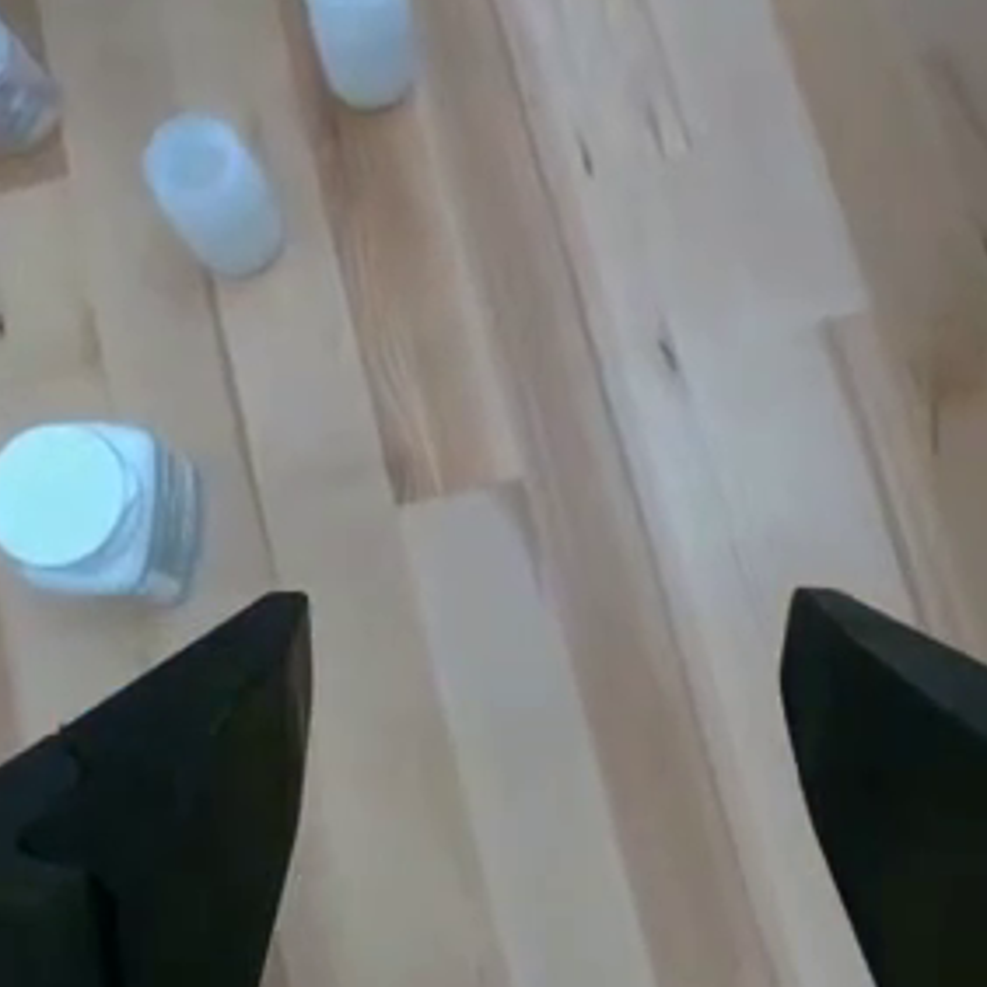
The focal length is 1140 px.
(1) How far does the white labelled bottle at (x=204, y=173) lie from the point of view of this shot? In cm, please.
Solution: It's roughly 34.2 centimeters from the lens.
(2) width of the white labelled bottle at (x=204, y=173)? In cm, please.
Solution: Maybe 3.2 centimeters.
